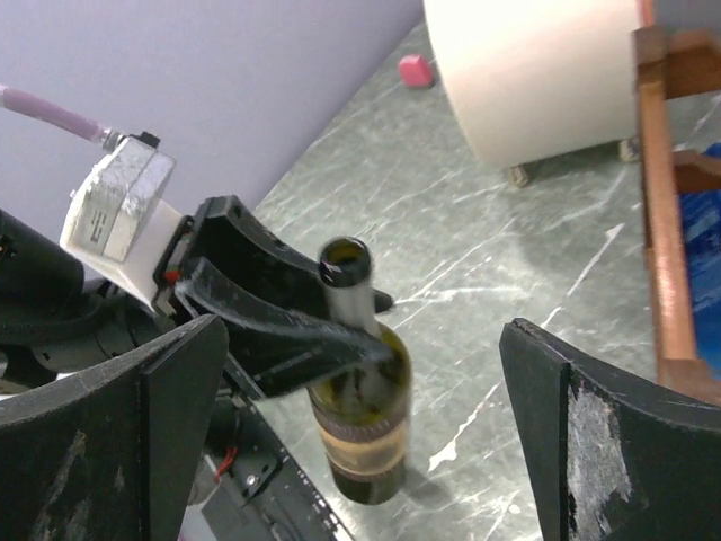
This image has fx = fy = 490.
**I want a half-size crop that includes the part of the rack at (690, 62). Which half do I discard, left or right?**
left

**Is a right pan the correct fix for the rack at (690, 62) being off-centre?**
yes

